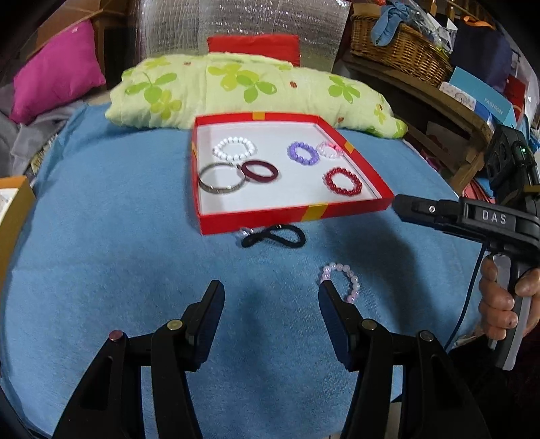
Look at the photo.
- depth reading for the blue blanket located at <101, 257>: 17.0 centimeters
- the red tray located at <294, 216> observed depth: 22.7 centimeters
- camera range to point <231, 145>: 32.0 centimeters
- depth reading for point <226, 131>: 34.9 centimeters
- spatial distance the blue blanket located at <101, 257> to the red tray located at <294, 216>: 22.2 centimeters
